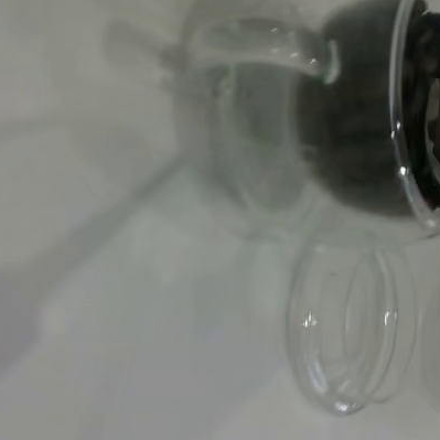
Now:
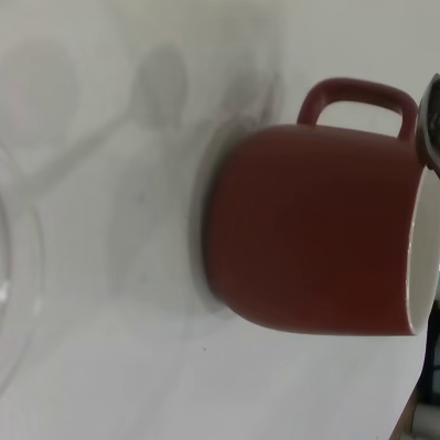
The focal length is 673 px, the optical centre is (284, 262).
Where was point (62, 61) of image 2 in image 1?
[414, 238]
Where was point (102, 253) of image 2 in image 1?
[418, 342]
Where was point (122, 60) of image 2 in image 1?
[435, 239]
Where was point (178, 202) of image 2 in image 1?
out of view
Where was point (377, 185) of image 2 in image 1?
out of view
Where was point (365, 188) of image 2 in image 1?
out of view
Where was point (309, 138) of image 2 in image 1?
out of view
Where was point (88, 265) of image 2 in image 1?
[412, 347]
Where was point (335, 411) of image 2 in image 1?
out of view
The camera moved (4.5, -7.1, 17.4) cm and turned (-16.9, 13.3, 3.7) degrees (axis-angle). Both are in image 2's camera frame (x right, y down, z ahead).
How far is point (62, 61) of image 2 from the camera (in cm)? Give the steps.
Same point in image 1: (414, 238)
Lens distortion: small
With the camera's turn undone = (414, 238) rotated by (16.9, -13.3, -3.7) degrees = (249, 29)
Parallax in x = 249 - 62 = 187 px
Pixels from centre = 249 - 284 = -35 px
Depth = (focal length · move right - pixels from centre · move ahead) / parallax = (673 · 4.5 - (-35) · 17.4) / 187 = (3028.5 - (-609)) / 187 = 3637.5 / 187 = 19.5 cm
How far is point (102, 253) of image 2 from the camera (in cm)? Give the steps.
Same point in image 1: (418, 342)
Lens distortion: small
With the camera's turn undone = (418, 342) rotated by (16.9, -13.3, -3.7) degrees = (258, 138)
Parallax in x = 258 - 102 = 156 px
Pixels from centre = 258 - 284 = -26 px
Depth = (focal length · move right - pixels from centre · move ahead) / parallax = (673 · 4.5 - (-26) · 17.4) / 156 = (3028.5 - (-452.4)) / 156 = 3480.9 / 156 = 22.3 cm
